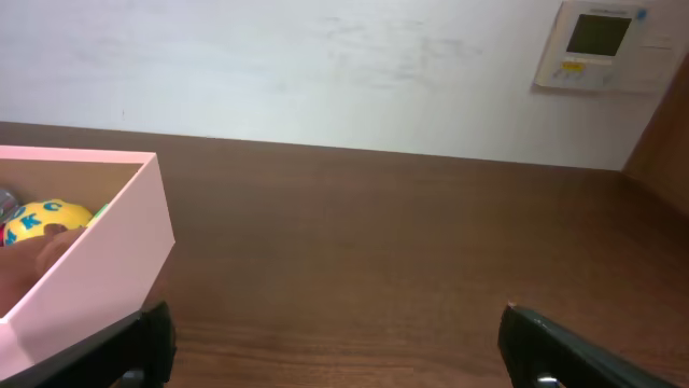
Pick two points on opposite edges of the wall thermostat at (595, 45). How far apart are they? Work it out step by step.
True span ≈ 13.2 cm
Edges: (548, 41), (634, 49)
Span in the image = sqrt((634 - 548)^2 + (49 - 41)^2) = 86 px
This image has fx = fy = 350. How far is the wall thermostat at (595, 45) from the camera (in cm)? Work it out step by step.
Depth = focal length * true span / span in the image = 350 * 13.2 / 86 = 53.7 cm
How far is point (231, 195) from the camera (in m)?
0.456
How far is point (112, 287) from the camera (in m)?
0.249
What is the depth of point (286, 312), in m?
0.303
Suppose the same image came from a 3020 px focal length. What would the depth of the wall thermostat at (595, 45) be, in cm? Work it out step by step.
Depth = focal length * true span / span in the image = 3020 * 13.2 / 86 = 463.5 cm
